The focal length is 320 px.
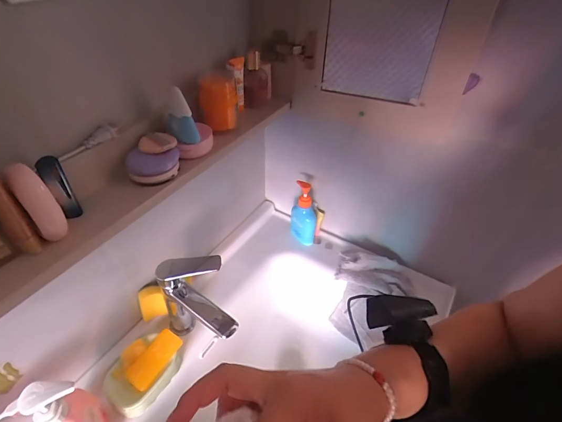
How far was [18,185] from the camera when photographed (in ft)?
0.968

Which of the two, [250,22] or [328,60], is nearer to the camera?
[328,60]

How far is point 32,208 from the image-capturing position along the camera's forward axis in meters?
0.307

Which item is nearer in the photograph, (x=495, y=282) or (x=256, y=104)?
(x=256, y=104)

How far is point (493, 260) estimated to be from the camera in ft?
2.355

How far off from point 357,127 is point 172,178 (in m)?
0.372

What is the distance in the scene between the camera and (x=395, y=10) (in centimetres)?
50.2

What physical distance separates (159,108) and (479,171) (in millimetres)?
547

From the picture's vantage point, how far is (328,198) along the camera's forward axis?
81.4cm

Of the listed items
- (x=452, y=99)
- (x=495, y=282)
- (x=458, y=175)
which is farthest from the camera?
(x=495, y=282)

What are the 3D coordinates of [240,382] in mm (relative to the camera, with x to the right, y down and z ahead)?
(-31, 127, 238)

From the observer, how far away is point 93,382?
0.555 metres

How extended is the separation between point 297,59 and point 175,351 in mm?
573

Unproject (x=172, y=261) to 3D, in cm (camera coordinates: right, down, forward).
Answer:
(-18.7, 8.7, 54.0)

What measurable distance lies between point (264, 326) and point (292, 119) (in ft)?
1.654

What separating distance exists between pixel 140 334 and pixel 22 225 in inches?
15.37

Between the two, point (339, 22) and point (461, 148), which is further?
point (461, 148)

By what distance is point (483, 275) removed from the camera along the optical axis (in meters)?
0.745

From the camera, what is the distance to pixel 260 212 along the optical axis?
2.897 ft

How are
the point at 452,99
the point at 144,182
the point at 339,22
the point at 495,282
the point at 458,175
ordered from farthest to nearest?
the point at 495,282, the point at 458,175, the point at 452,99, the point at 339,22, the point at 144,182

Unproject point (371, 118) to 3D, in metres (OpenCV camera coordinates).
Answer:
(0.159, -0.166, 0.596)

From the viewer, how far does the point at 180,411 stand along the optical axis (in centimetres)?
22.3

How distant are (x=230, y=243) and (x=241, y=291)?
5.01 inches
